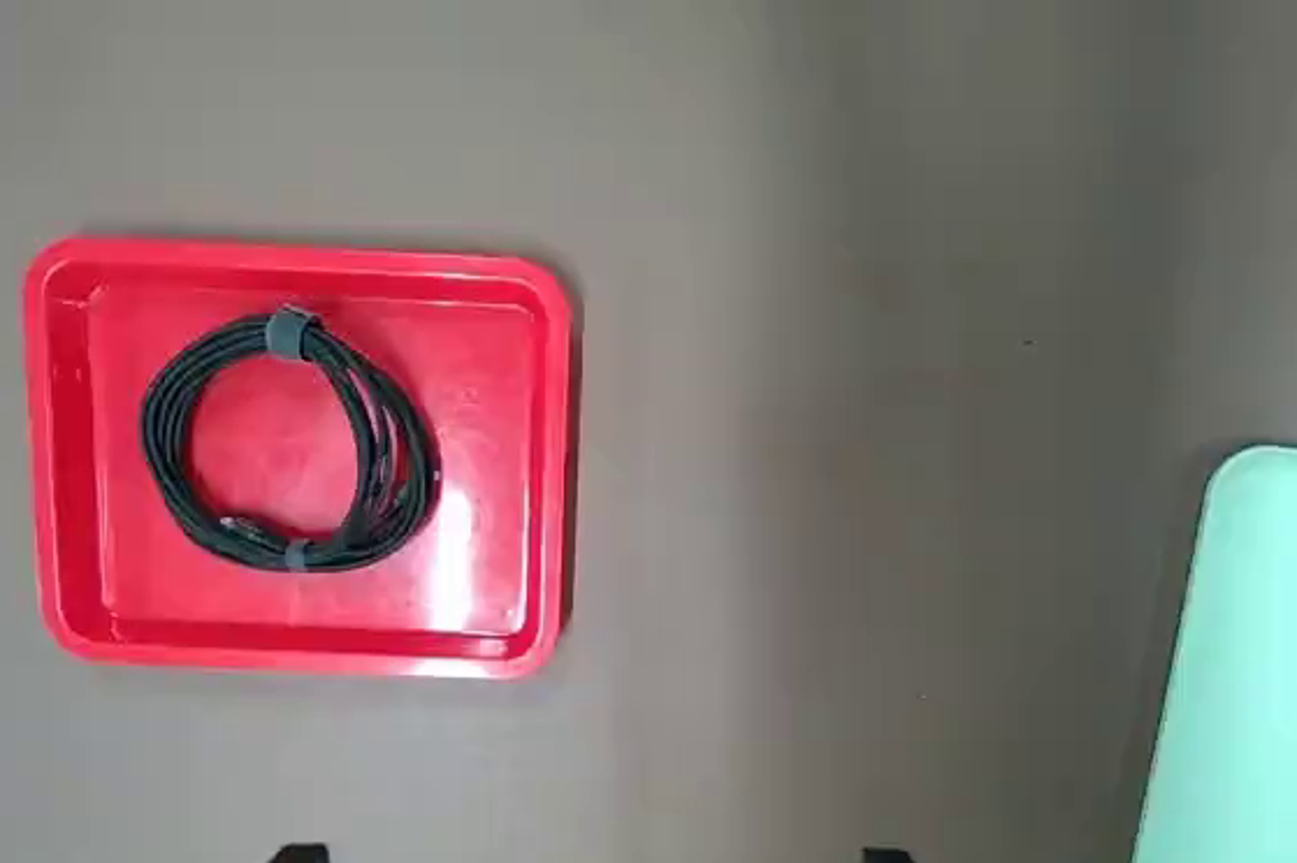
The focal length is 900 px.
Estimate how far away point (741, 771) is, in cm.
62.6
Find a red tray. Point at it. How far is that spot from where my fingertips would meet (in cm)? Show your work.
Where the fingertips would meet: at (603, 859), depth ≈ 15.6 cm
Red tray: at (469, 328), depth ≈ 57.7 cm
Forward = object depth - fingertip depth = 57.7 - 15.6 = 42.1 cm
Right of the fingertips ≈ -10.8 cm
Down from the fingertips ≈ -20.4 cm
Distance = √(forward² + right² + down²) = √(42.1² + (-10.8)² + (-20.4)²) = 48.0 cm
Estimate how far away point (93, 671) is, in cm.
60.9
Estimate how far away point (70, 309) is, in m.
0.564
